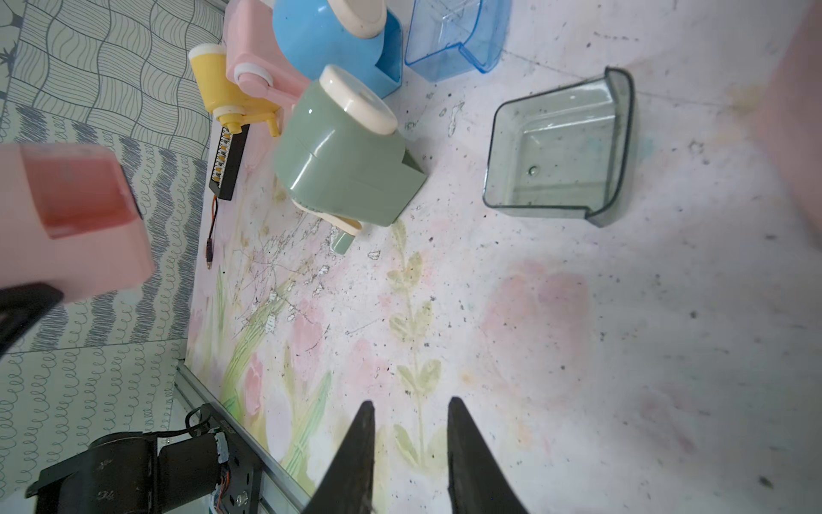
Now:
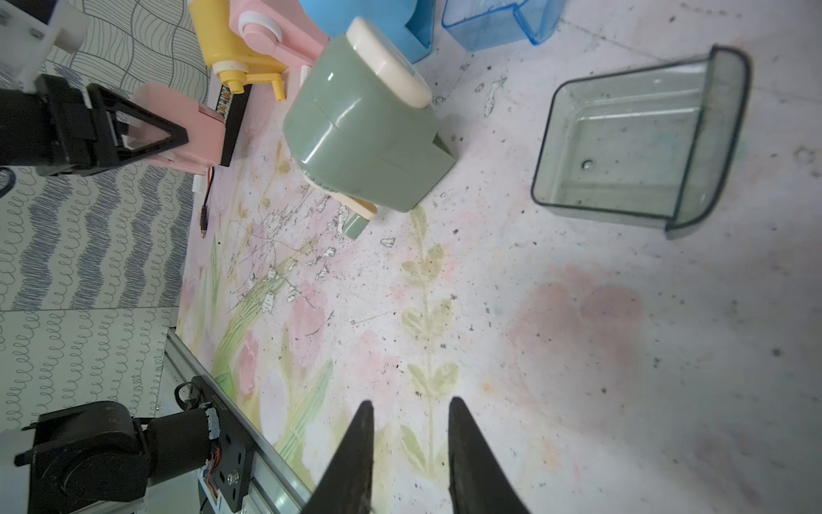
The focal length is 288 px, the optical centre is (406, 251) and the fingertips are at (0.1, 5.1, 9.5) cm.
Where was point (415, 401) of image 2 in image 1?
[405, 399]
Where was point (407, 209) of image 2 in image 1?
[388, 223]
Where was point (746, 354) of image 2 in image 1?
[671, 319]
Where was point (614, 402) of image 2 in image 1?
[571, 377]
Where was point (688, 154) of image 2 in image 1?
[610, 154]
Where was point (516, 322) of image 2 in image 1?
[487, 315]
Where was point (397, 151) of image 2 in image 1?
[370, 173]
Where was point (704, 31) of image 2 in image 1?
[612, 53]
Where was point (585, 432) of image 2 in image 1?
[551, 408]
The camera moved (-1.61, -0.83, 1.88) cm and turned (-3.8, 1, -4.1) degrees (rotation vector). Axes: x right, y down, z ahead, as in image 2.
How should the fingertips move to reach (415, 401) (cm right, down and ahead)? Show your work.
Match in image 1: (405, 399)
Lens distortion: small
With the camera's turn undone = (405, 399) rotated by (3.8, -1, 4.1) degrees = (390, 375)
Shift in y = 375 - 401 = -26 px
Pixels from centre = 375 - 251 = 124 px
Depth = (focal length * move down - pixels from centre * move ahead) / shift = (288 * (-0.83) - 124 * 1.88) / (-26) = (-239.04 - 233.12) / (-26) = -472.16 / (-26) = 18.2 cm
Right of the camera: about 0.5 cm
Down from the camera: about 8.8 cm
From the fingertips = (right, down, depth) - fingertips = (0.5, 8.8, 18.2) - (0.1, 5.1, 9.5) = (0.4, 3.7, 8.7) cm
Is that point where the fingertips would close? no
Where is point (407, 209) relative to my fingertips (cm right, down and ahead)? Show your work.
Match in image 1: (388, 223)
Lens distortion: small
With the camera's turn undone = (388, 223) rotated by (3.8, -1, 4.1) degrees = (386, 202)
Shift in x = 386 - 407 = -21 px
Pixels from centre = 386 - 406 = -20 px
Depth = (focal length * move right - pixels from centre * move ahead) / shift = (288 * (-1.61) - (-20) * 1.88) / (-21) = (-463.68 - (-37.6)) / (-21) = -426.08 / (-21) = 20.3 cm
Right of the camera: about 0.1 cm
Down from the camera: about -2.8 cm
From the fingertips = (right, down, depth) - fingertips = (0.1, -2.8, 20.3) - (0.1, 5.1, 9.5) = (0.0, -7.9, 10.8) cm
Is that point where the fingertips would close? no
